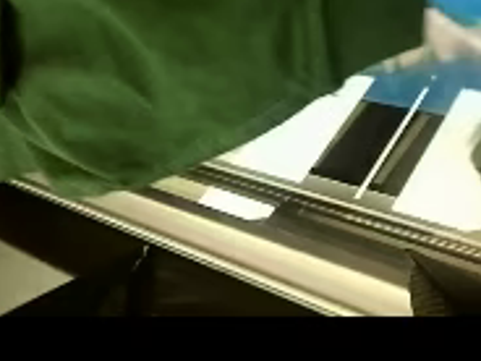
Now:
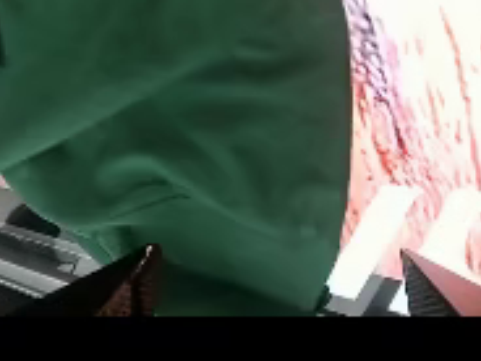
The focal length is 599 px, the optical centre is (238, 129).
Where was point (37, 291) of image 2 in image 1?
[34, 186]
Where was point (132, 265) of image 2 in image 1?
on the gripper
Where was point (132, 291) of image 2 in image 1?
on the gripper
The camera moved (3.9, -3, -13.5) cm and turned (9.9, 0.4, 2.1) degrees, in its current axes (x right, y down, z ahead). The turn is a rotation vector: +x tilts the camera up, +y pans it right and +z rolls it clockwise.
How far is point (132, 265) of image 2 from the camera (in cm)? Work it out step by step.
Same point in image 1: it moves with the camera, so can't triangulate
Estimated depth: about 14.6 cm
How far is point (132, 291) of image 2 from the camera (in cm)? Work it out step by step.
Same point in image 1: it moves with the camera, so can't triangulate
Estimated depth: about 14.2 cm
